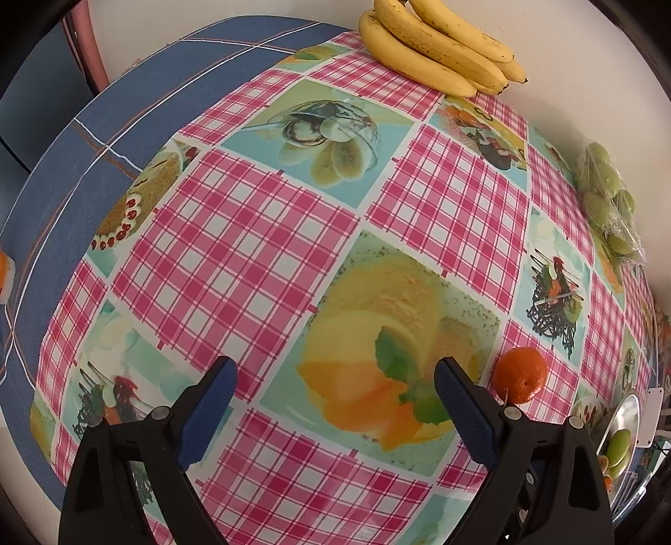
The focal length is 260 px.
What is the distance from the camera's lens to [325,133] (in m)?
0.177

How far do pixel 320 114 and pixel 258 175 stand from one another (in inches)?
3.22

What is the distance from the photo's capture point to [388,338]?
0.450ft

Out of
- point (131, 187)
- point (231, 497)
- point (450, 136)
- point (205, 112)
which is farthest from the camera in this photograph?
point (450, 136)

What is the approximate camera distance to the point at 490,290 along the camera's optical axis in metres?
0.155

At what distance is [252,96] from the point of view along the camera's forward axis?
0.612 feet

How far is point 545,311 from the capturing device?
15.8 centimetres

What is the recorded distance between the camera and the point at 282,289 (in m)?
0.138

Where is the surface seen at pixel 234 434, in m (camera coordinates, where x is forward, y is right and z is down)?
(0.110, -0.054, 0.085)

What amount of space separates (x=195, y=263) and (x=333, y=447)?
5.13 inches

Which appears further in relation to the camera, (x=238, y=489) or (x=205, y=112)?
(x=205, y=112)

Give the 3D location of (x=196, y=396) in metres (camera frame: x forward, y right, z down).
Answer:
(0.075, -0.050, 0.043)

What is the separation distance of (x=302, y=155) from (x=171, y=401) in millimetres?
177

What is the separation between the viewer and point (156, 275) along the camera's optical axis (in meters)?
0.130

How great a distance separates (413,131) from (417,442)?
0.231m

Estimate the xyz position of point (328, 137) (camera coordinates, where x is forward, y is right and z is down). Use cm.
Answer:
(17.7, -0.5, -10.3)

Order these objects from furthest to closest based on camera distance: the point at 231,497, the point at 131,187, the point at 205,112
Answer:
the point at 205,112
the point at 131,187
the point at 231,497

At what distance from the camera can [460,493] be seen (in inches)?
4.27

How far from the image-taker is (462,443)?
0.121 meters

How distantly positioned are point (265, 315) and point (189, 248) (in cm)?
6.4

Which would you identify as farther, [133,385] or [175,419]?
[133,385]

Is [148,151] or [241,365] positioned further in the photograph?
[148,151]

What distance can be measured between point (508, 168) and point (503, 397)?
0.209 meters
